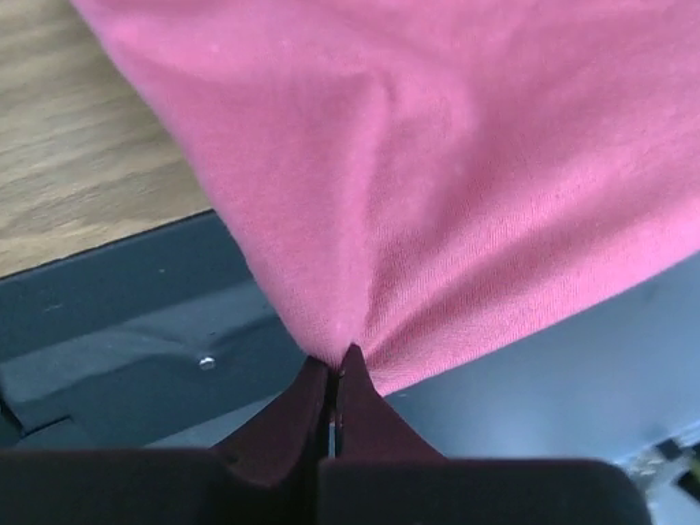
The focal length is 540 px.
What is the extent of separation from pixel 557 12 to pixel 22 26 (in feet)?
0.572

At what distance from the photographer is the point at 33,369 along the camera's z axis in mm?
228

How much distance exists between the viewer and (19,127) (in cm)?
16.8

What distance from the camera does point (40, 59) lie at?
15.9cm

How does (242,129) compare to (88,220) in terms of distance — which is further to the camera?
(88,220)

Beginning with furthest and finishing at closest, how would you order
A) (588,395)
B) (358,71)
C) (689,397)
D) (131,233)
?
(689,397)
(588,395)
(131,233)
(358,71)

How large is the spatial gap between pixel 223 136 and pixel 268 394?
0.573 feet

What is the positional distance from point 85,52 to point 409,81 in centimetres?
10.1

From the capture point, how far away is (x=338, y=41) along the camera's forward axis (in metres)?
0.173

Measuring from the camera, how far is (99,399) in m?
0.253

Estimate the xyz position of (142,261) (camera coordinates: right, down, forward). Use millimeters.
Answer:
(-83, 0, 215)

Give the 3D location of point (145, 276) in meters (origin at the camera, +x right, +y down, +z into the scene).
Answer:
(-0.084, 0.006, 0.220)

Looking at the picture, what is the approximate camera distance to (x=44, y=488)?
3.2 centimetres

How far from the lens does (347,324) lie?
147 millimetres

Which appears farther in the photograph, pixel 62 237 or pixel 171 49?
pixel 62 237

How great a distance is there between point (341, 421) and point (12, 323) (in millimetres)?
190

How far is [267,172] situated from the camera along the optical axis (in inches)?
6.51

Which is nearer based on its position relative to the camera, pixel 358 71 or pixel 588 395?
pixel 358 71

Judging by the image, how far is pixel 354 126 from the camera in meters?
0.176

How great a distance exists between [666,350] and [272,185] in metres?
0.470

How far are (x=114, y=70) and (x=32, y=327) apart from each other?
0.121m

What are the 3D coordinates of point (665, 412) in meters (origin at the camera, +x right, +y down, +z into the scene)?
(0.373, 0.177, 0.613)

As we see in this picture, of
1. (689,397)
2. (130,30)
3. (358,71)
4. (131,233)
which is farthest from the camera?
(689,397)
